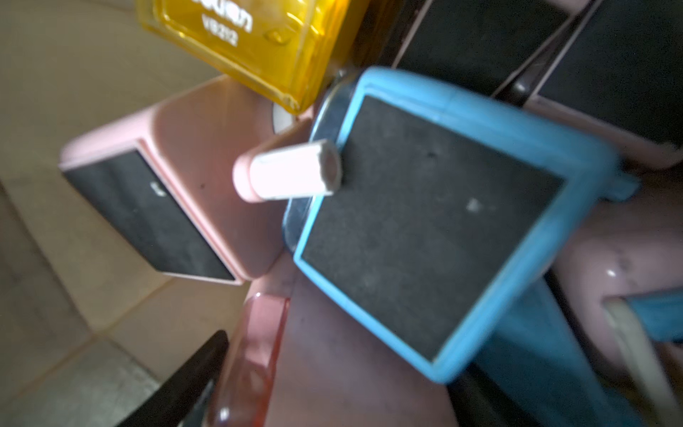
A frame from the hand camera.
line length the pink crank handle at (292,172) to pixel (580,174):
55 millimetres
the blue sharpener at (432,229) to the yellow sharpener at (252,45) straight line:
66 millimetres
estimated depth of the pink crank handle at (292,172):
57 millimetres
the blue sharpener at (432,229) depth (from camera):
54 millimetres
camera depth of pixel (162,121):
59 millimetres
more distant: the yellow sharpener at (252,45) or pixel (580,174):
the yellow sharpener at (252,45)
sensor-to-pixel (239,176) distance:
64 millimetres
point-to-point distance pixel (197,209)–pixel (197,380):
48 millimetres
